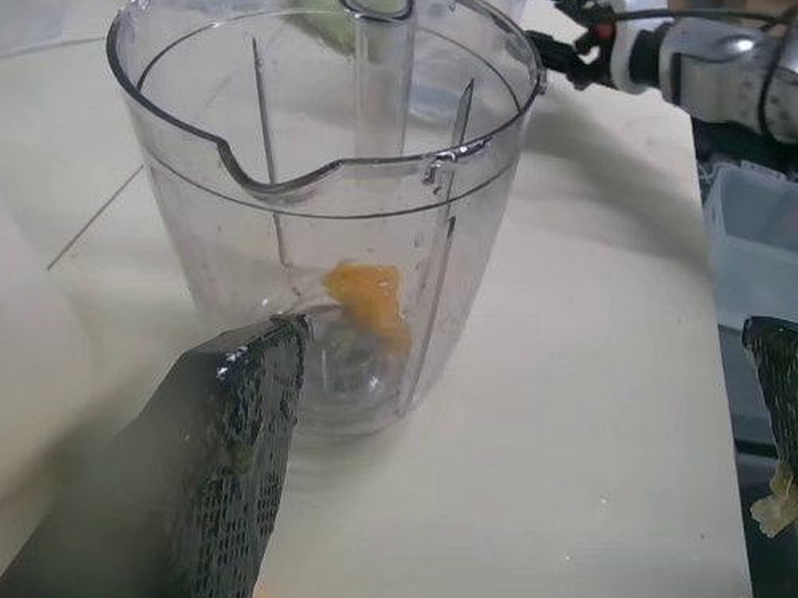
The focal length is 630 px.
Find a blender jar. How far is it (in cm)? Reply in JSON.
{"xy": [320, 200], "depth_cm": 15.4}
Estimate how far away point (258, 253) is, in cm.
17.4
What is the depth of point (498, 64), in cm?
22.3
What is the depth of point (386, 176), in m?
0.15
